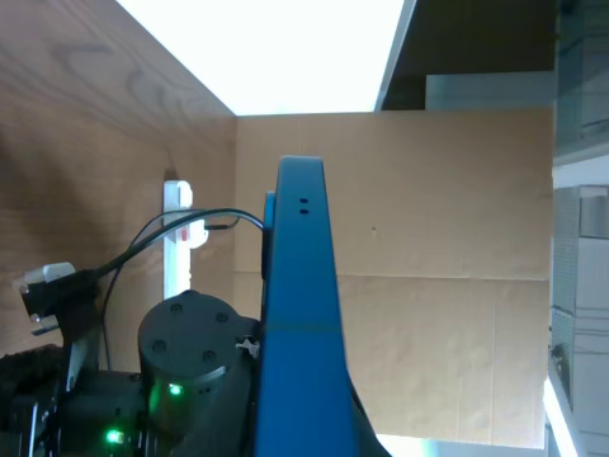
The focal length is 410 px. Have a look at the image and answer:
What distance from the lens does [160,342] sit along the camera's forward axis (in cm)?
21.7

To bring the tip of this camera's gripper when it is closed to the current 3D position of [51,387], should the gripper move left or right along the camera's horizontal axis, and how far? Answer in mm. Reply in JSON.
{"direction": "left", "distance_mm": 148}

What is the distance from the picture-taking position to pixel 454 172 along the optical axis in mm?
974

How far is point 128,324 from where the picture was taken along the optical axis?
21.35 inches

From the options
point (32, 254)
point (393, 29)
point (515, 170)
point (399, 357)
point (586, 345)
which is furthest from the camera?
point (586, 345)

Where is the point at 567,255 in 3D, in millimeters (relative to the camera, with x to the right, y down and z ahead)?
(2009, 208, 3205)

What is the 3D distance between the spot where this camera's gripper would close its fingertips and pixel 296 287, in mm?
25

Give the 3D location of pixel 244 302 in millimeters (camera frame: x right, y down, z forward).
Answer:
(-154, 189, 1047)

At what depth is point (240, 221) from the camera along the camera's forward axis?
1.050 metres

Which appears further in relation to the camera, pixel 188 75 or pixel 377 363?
pixel 377 363

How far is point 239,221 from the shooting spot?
41.33 inches

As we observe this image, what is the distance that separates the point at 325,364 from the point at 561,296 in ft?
12.326

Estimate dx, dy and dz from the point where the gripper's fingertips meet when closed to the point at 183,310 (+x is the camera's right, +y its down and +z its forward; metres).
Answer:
(-0.065, 0.013, 0.140)

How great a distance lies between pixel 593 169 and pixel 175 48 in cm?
293.5

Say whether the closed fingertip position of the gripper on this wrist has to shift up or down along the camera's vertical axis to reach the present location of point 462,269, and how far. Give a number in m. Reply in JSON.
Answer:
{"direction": "down", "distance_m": 0.063}

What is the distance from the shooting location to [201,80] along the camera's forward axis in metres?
0.805

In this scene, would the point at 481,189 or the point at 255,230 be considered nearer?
the point at 481,189

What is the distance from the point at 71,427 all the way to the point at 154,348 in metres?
0.087

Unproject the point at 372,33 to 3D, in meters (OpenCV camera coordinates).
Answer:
(0.100, -0.290, 0.614)

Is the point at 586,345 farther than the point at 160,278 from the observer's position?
Yes

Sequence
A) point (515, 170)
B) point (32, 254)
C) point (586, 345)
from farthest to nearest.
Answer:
point (586, 345) → point (515, 170) → point (32, 254)

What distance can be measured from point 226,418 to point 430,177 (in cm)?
98.1

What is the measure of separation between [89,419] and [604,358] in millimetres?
3806

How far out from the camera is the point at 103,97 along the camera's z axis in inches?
18.74

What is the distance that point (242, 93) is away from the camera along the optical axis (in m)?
0.883

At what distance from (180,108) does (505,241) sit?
767 mm

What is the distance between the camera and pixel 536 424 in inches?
38.15
